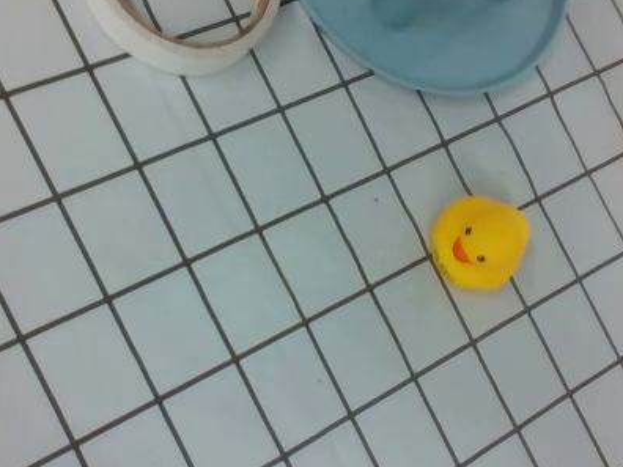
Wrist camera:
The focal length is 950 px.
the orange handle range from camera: not in view
yellow duck position in the image: (x=477, y=239)
point (x=269, y=409) camera distance: 42.2 cm
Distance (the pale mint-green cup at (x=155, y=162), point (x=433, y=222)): can't see any pale mint-green cup
